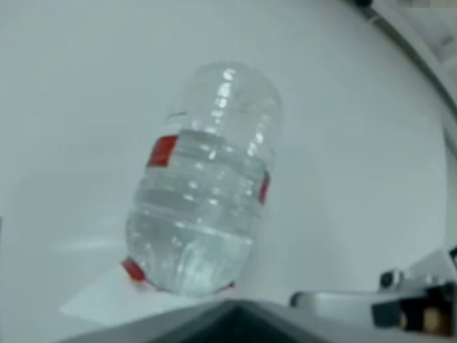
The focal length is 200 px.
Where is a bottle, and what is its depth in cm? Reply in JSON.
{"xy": [194, 216], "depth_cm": 30.2}
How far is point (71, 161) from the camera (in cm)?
48.4
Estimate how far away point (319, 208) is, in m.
0.705
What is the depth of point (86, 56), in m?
0.512
